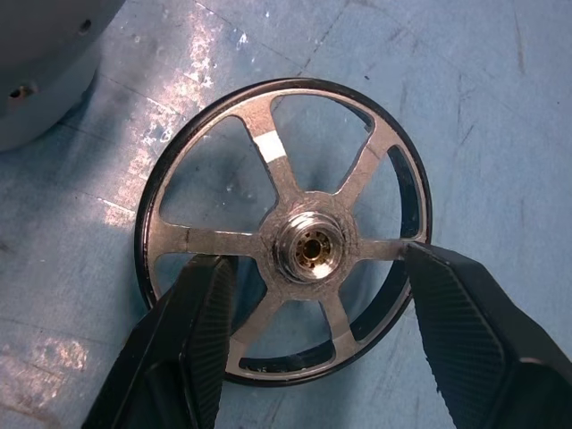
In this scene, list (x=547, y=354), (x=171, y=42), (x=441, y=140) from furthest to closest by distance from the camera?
(x=441, y=140) → (x=171, y=42) → (x=547, y=354)

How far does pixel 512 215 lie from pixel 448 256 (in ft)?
0.386

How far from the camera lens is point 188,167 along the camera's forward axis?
0.354 ft

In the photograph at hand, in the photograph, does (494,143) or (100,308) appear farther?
(494,143)

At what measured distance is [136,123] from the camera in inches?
4.06

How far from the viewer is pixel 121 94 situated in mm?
102

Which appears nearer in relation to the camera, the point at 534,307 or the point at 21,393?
the point at 21,393

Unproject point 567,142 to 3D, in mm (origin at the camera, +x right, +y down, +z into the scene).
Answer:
(166, -43, 202)

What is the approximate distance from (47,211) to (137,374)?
0.190 ft

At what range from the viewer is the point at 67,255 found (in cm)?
9.3

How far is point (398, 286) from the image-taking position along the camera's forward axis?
110mm

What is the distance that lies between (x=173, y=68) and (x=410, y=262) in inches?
3.61

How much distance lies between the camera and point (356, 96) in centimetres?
9.6

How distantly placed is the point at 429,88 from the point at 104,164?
0.137 meters

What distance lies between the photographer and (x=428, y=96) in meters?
0.156

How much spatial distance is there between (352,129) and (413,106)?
36mm

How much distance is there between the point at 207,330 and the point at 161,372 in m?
0.014

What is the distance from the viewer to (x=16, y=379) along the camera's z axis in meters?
0.086

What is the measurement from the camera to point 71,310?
92mm

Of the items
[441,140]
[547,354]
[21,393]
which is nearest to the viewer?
[547,354]

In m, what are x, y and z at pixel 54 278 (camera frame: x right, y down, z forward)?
(-0.060, 0.016, 0.091)

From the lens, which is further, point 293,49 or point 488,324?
point 293,49

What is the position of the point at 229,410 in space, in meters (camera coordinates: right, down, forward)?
(-0.016, 0.059, 0.105)
